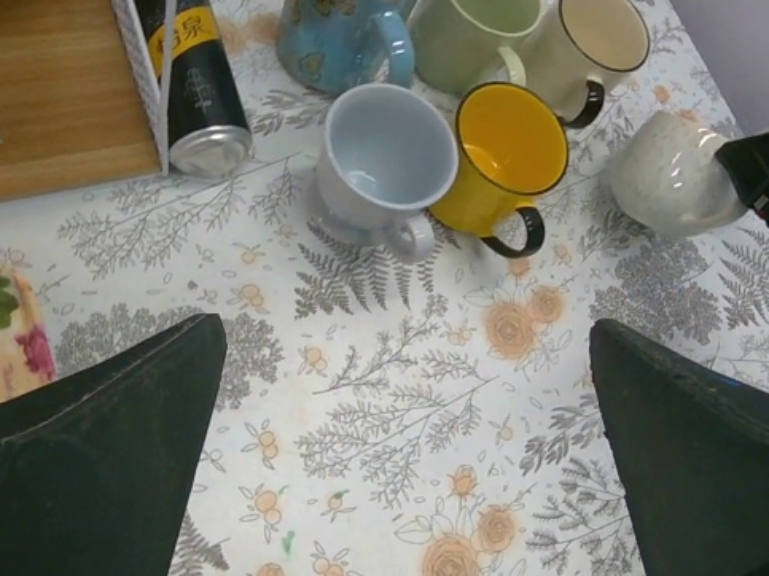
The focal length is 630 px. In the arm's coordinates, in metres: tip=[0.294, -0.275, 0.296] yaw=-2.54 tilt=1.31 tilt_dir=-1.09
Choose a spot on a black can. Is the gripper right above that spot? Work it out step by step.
Black can: at (209, 134)
Going straight down, the gripper lands at: (235, 449)
Error right in the picture ≈ -0.045 m
Error up in the picture ≈ 0.179 m
Picture right, in the arm's axes = (cos(yaw), sin(yaw)) = (cos(-2.54), sin(-2.54)) = (-0.824, -0.566)
Picture up, in the arm's axes = (-sin(yaw), cos(yaw)) = (0.566, -0.824)
Move = error right × picture right + error up × picture up = -0.045 × (-0.824, -0.566) + 0.179 × (0.566, -0.824) = (0.138, -0.122) m
Target = tip + move = (0.294, -0.275) + (0.138, -0.122) = (0.432, -0.397) m
Distance to move = √(0.138² + (-0.122)²) = 0.184 m
Lined up (within 0.02 m)? 0.184 ≥ 0.02, so no
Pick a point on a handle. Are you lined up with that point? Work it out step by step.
Handle: at (411, 237)
Going straight down, the gripper lands at: (235, 449)
Error right in the picture ≈ 0.079 m
Error up in the picture ≈ 0.118 m
Picture right, in the arm's axes = (cos(yaw), sin(yaw)) = (cos(-2.54), sin(-2.54)) = (-0.824, -0.566)
Picture up, in the arm's axes = (-sin(yaw), cos(yaw)) = (0.566, -0.824)
Move = error right × picture right + error up × picture up = 0.079 × (-0.824, -0.566) + 0.118 × (0.566, -0.824) = (0.002, -0.142) m
Target = tip + move = (0.294, -0.275) + (0.002, -0.142) = (0.296, -0.417) m
Distance to move = √(0.002² + (-0.142)²) = 0.142 m
Lined up (within 0.02 m)? 0.142 ≥ 0.02, so no
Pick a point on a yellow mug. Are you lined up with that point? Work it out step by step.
Yellow mug: at (513, 145)
Going straight down, the gripper lands at: (235, 449)
Error right in the picture ≈ 0.175 m
Error up in the picture ≈ 0.227 m
Picture right, in the arm's axes = (cos(yaw), sin(yaw)) = (cos(-2.54), sin(-2.54)) = (-0.824, -0.566)
Picture up, in the arm's axes = (-sin(yaw), cos(yaw)) = (0.566, -0.824)
Move = error right × picture right + error up × picture up = 0.175 × (-0.824, -0.566) + 0.227 × (0.566, -0.824) = (-0.016, -0.286) m
Target = tip + move = (0.294, -0.275) + (-0.016, -0.286) = (0.278, -0.561) m
Distance to move = √((-0.016)² + (-0.286)²) = 0.286 m
Lined up (within 0.02 m)? 0.286 ≥ 0.02, so no
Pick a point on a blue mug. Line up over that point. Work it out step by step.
Blue mug: at (365, 2)
Going straight down, the gripper lands at: (235, 449)
Error right in the picture ≈ 0.033 m
Error up in the picture ≈ 0.259 m
Picture right, in the arm's axes = (cos(yaw), sin(yaw)) = (cos(-2.54), sin(-2.54)) = (-0.824, -0.566)
Picture up, in the arm's axes = (-sin(yaw), cos(yaw)) = (0.566, -0.824)
Move = error right × picture right + error up × picture up = 0.033 × (-0.824, -0.566) + 0.259 × (0.566, -0.824) = (0.119, -0.232) m
Target = tip + move = (0.294, -0.275) + (0.119, -0.232) = (0.413, -0.507) m
Distance to move = √(0.119² + (-0.232)²) = 0.261 m
Lined up before the move (within 0.02 m)? 0.261 ≥ 0.02, so no
